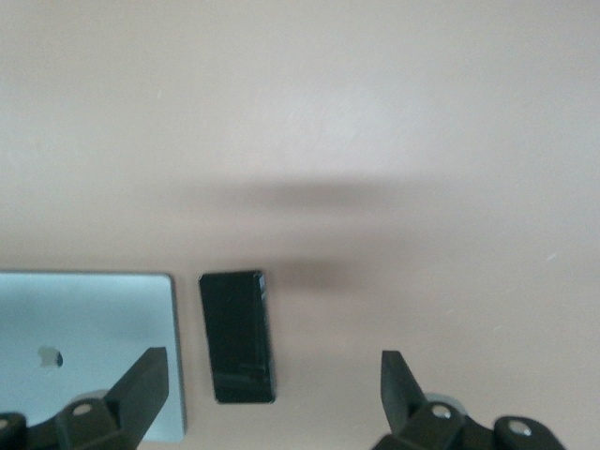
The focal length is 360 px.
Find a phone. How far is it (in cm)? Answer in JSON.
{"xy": [236, 334], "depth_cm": 40.8}
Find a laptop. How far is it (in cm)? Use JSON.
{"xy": [89, 348], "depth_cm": 42.4}
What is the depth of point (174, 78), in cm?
37.2
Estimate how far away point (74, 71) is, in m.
0.379
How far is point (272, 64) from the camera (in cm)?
36.3
